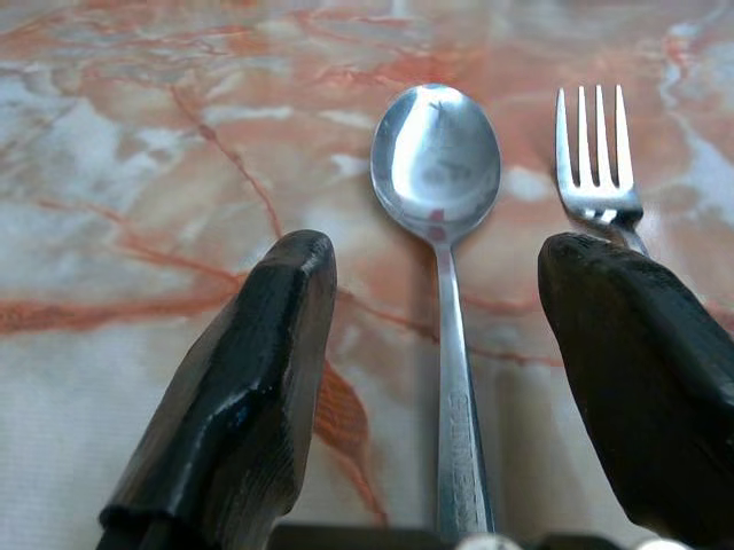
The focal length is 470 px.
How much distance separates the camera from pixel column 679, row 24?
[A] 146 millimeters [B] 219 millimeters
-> B
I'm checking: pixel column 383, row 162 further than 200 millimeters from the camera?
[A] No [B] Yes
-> A
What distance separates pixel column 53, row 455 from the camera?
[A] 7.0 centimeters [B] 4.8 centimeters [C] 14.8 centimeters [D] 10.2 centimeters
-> D
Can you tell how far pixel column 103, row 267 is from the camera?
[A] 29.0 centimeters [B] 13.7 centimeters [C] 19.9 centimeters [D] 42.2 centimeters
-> B
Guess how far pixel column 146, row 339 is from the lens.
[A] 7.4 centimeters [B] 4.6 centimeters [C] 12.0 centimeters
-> C
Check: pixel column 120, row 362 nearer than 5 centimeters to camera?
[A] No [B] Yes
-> A
